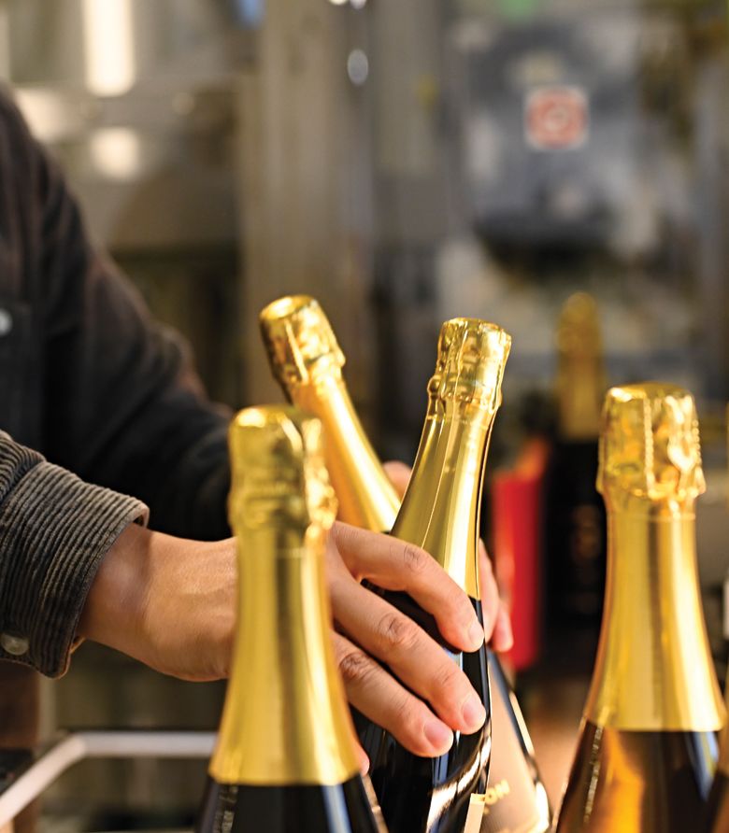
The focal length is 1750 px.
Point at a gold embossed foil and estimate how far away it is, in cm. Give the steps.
Location: (280, 611)
Edge pixels: (278, 409), (286, 782)
Size in pixels = sqrt((286 - 278)^2 + (782 - 409)^2) = 373 px
True size: about 12.4 cm
Distance from the camera = focal length * true size / size in pixels = 1750 * 12.4 / 373 = 58.2 cm
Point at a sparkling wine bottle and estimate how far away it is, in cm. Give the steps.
Location: (575, 486)
Edge pixels: (575, 659), (580, 292)
Size in pixels = sqrt((580 - 575)^2 + (659 - 292)^2) = 367 px
True size: about 26.7 cm
Distance from the camera = focal length * true size / size in pixels = 1750 * 26.7 / 367 = 127.3 cm
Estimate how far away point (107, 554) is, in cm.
68.8
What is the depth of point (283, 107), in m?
1.68
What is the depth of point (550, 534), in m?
1.26
